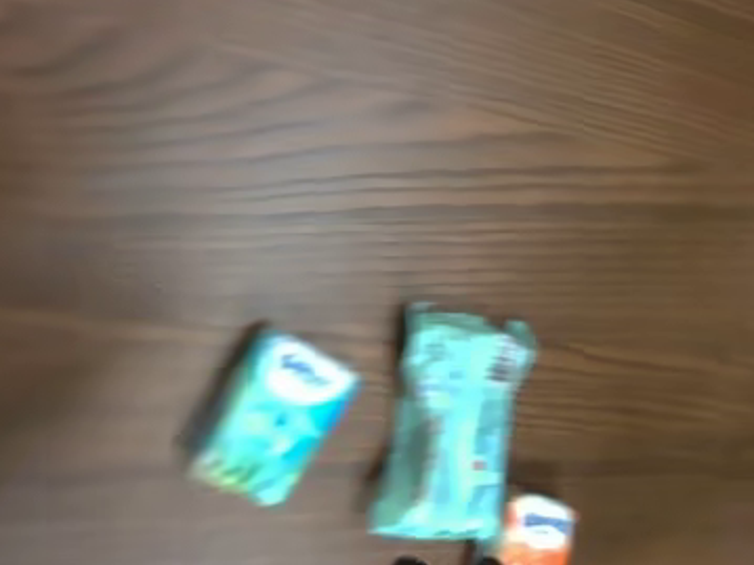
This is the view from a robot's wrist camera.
**Do you know how wide the teal packet at (465, 356) is? (in m)**
0.060

**From the image, estimate how long the teal packet at (465, 356) really is. (in m)**
0.116

